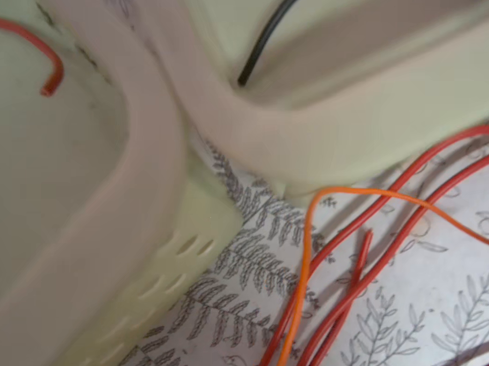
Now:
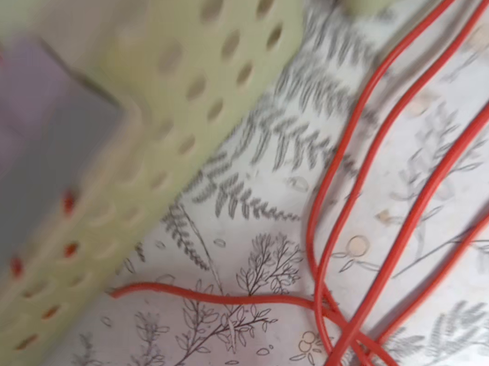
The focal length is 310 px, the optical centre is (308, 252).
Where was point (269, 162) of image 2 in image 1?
[207, 338]
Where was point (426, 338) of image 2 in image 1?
out of view
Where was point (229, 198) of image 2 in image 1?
out of view
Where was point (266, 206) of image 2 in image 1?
out of view
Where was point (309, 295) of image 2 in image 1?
out of view
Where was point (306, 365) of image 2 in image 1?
out of view
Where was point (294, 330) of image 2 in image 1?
out of view
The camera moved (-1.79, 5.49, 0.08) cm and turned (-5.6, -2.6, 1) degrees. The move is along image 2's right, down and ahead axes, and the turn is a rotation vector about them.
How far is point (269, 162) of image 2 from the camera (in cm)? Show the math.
Same point in image 1: (207, 338)
Lens distortion: small, but non-square pixels can throw off triangulation
Depth: about 12.7 cm
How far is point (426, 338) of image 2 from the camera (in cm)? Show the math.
Same point in image 1: out of view, so can't triangulate
Depth: about 12.5 cm
